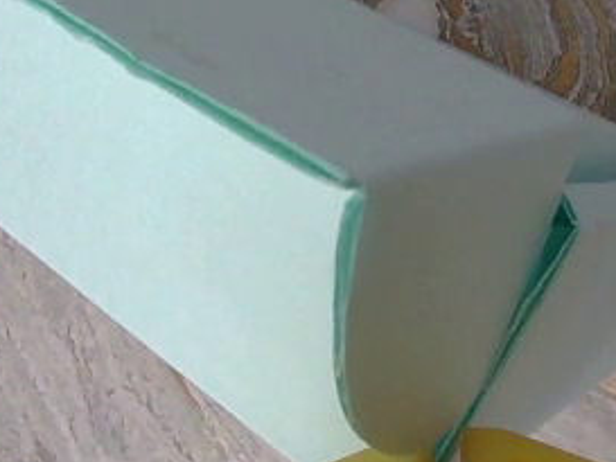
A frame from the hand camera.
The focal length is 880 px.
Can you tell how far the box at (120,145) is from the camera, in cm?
10.7 centimetres

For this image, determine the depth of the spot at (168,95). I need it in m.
0.097 metres

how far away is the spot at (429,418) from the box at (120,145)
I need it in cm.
4.8 centimetres

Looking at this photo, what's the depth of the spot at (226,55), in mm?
103 millimetres

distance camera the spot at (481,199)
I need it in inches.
3.6 inches

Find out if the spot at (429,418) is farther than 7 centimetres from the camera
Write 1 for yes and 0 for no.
1

